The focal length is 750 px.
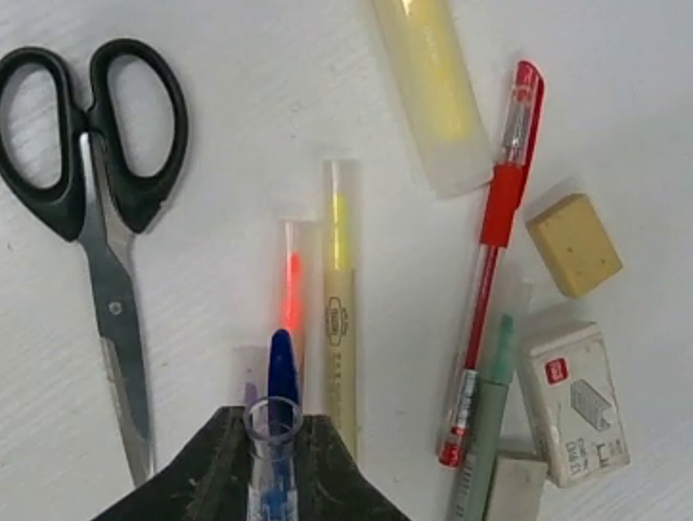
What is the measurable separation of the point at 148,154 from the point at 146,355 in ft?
0.226

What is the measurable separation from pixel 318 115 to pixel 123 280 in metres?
0.088

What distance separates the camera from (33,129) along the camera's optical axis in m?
0.244

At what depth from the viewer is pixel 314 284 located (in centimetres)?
26.7

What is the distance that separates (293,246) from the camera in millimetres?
265

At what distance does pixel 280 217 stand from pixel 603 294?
129mm

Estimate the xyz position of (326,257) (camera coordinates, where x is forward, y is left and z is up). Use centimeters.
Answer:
(26.5, 0.7, 0.1)

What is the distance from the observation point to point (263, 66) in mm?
261

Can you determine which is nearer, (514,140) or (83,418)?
(83,418)

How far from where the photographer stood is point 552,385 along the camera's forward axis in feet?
0.902

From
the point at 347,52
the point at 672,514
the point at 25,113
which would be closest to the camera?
the point at 25,113

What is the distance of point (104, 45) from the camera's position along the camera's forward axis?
241mm

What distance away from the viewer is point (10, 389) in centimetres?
24.7

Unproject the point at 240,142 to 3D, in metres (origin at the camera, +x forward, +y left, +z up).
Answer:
(0.260, 0.037, 0.040)

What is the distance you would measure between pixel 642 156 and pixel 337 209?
0.396ft

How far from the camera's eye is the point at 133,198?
0.807 feet

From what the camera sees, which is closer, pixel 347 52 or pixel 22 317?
pixel 22 317
